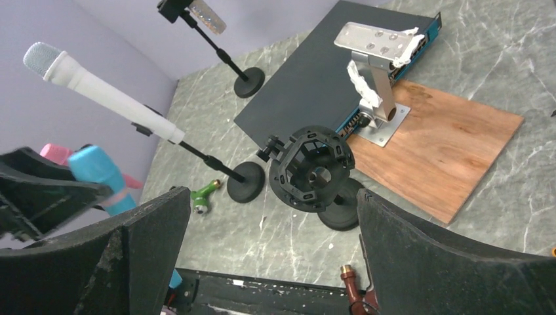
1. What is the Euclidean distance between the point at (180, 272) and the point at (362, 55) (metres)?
about 0.66 metres
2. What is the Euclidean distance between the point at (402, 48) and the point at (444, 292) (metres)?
about 0.34 metres
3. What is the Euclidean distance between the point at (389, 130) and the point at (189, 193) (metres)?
about 0.51 metres
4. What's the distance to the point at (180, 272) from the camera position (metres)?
about 0.72 metres
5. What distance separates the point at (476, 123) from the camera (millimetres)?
about 503 millimetres
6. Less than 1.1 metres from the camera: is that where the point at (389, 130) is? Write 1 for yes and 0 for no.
1
